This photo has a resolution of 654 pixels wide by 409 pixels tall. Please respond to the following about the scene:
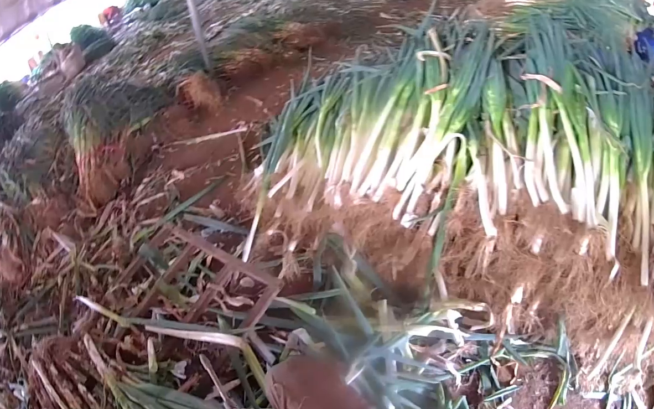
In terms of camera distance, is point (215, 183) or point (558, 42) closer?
point (558, 42)

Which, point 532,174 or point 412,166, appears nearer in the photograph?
point 532,174

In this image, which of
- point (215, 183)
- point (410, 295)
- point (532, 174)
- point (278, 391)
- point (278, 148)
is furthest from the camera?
point (215, 183)

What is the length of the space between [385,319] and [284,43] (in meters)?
2.813

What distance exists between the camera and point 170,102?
8.085 ft

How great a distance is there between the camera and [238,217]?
1.561 metres

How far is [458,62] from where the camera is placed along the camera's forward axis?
1.110 metres

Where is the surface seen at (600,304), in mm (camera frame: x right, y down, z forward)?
(771, 267, 701)

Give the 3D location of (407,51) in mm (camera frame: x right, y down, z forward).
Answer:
(318, -653, 1302)

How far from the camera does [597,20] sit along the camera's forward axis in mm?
1456

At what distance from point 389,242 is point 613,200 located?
73.2cm

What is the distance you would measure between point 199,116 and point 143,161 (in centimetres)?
50.2

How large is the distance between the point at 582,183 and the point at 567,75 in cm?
37.7

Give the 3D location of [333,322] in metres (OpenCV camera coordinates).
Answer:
(0.018, 0.382, 1.064)

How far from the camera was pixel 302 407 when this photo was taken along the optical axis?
532mm

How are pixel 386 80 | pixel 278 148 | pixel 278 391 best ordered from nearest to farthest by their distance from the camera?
1. pixel 278 391
2. pixel 386 80
3. pixel 278 148

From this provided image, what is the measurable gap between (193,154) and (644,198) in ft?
7.326

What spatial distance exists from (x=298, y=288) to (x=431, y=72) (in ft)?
3.086

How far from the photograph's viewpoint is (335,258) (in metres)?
1.232

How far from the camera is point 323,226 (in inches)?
49.52

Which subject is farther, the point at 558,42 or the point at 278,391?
the point at 558,42

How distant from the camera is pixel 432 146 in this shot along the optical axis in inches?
42.50

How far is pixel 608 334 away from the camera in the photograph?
73.2 centimetres
